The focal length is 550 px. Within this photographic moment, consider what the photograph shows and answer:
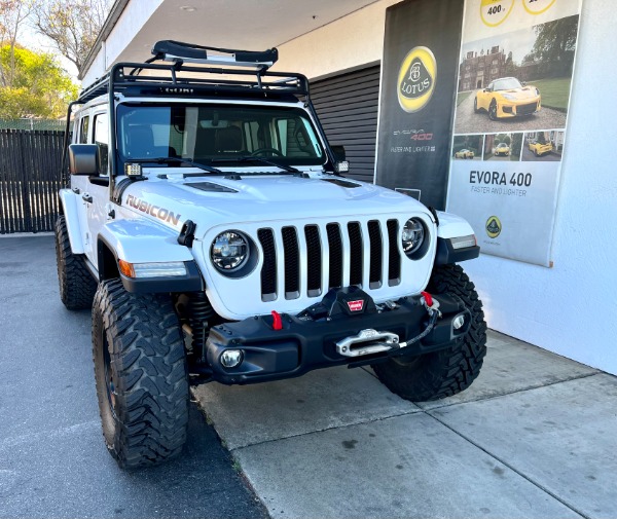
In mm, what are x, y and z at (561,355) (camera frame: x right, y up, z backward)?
(2138, -807, -4629)

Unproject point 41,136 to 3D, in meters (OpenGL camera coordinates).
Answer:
(-5.22, 2.42, -10.74)

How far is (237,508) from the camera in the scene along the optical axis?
2.62m

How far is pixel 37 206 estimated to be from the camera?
10.9 m

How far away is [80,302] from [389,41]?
4.54m

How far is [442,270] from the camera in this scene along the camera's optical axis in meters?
3.43

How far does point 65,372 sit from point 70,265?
1564mm

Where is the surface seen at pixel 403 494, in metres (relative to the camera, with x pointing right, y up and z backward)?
(0.47, -1.16, -2.70)

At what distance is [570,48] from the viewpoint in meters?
4.33

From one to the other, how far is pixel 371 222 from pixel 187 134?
1.65 m

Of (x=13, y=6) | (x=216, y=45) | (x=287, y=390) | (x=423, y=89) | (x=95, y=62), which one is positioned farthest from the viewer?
(x=13, y=6)

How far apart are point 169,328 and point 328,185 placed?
1.33m

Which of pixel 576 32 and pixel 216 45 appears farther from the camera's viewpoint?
pixel 216 45

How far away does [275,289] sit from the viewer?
2.72 metres

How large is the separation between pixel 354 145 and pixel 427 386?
479cm

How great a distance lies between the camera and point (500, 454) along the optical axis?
307 centimetres

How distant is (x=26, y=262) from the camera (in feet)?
26.9

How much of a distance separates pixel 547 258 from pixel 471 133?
4.84 ft

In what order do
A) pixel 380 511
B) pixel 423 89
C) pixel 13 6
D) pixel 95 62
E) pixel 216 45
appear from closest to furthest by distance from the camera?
1. pixel 380 511
2. pixel 423 89
3. pixel 216 45
4. pixel 95 62
5. pixel 13 6

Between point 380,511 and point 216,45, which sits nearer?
point 380,511

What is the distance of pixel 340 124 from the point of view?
8.02m

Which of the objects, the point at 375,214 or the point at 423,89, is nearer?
the point at 375,214

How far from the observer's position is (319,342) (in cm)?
262
